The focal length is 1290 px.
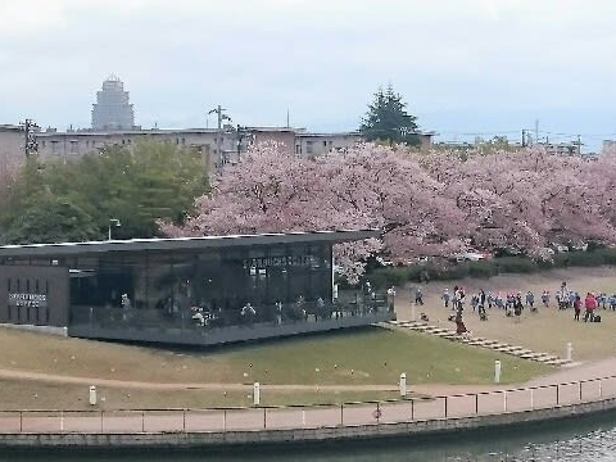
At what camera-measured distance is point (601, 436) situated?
46.8 m

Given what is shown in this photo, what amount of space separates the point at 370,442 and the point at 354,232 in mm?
15730

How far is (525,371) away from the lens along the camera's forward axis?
55067 millimetres

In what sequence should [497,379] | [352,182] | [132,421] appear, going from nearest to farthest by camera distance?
[132,421] < [497,379] < [352,182]

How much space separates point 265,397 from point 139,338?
22.7 feet

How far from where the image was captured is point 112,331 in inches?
2017

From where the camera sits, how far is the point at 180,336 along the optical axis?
164 ft

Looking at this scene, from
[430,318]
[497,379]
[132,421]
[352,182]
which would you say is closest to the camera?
[132,421]

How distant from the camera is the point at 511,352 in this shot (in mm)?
58569

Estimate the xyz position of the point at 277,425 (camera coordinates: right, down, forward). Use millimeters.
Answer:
(-1010, 6513, 43187)

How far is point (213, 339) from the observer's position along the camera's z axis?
49837 mm

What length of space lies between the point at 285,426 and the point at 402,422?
4.15m

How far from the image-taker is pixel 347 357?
52790 mm

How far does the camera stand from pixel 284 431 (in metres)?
42.7

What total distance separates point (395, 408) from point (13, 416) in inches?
525

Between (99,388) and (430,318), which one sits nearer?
(99,388)

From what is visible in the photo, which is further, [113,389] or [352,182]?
[352,182]

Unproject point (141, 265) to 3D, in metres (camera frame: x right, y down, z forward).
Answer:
(-6.65, 1.36, 51.74)

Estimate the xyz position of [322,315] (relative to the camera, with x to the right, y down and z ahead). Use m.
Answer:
(0.63, 3.60, 55.22)

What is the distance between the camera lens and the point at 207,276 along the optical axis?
52.5m

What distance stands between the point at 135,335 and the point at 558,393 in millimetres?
16698

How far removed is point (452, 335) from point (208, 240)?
15075 millimetres

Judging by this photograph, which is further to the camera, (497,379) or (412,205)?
(412,205)
